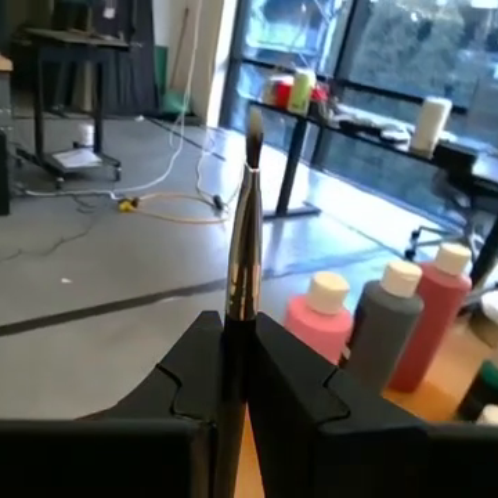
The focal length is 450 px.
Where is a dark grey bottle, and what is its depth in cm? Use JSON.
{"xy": [392, 306], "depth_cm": 36.5}
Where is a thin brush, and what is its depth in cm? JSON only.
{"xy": [244, 270], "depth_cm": 9.3}
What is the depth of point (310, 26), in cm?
422.7
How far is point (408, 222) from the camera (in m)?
3.443
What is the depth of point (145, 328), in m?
1.882
